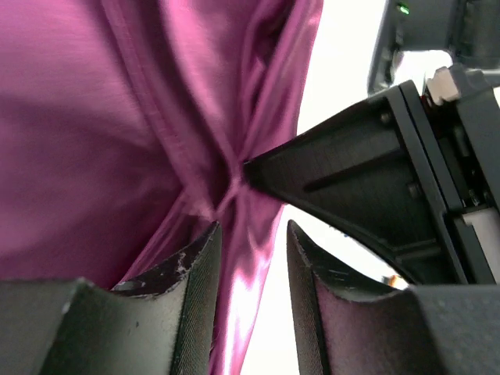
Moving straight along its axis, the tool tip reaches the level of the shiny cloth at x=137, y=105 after 1.3 cm.
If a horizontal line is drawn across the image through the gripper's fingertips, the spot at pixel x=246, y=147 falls above it.
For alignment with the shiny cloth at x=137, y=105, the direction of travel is left.
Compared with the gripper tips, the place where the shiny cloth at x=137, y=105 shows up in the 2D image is higher.
